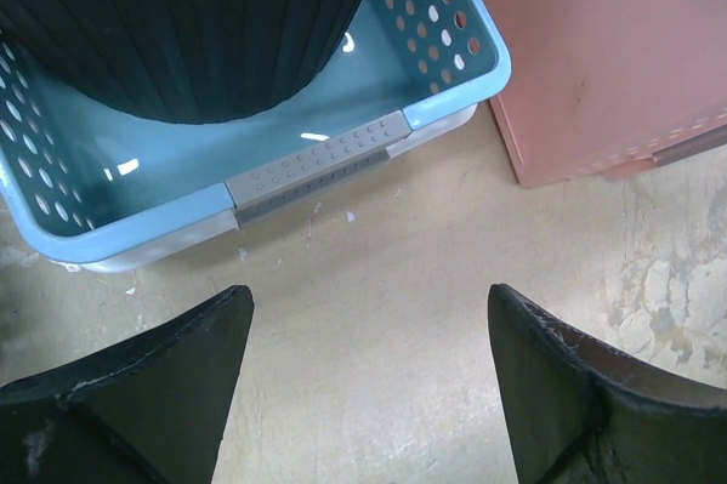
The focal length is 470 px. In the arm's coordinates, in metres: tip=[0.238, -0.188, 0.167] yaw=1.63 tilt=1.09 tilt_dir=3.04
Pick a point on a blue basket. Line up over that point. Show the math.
Blue basket: pixel (112, 191)
Where the gripper would land: (307, 311)
Gap right in the picture ≈ -0.107 m
Gap up in the picture ≈ 0.058 m
Picture right, in the arm's axes = (cos(yaw), sin(yaw)) = (cos(1.63), sin(1.63)) = (-0.059, 0.998)
Picture up, in the arm's axes = (-sin(yaw), cos(yaw)) = (-0.998, -0.059)
Move = gap right · picture right + gap up · picture up = -0.107 · (-0.059, 0.998) + 0.058 · (-0.998, -0.059) = (-0.052, -0.110) m
Target = tip + move = (0.238, -0.188) + (-0.052, -0.110) = (0.186, -0.298) m
Distance to move = √((-0.052)² + (-0.110)²) = 0.122 m
Lined up before the move (within 0.02 m)? 0.122 ≥ 0.02, so no
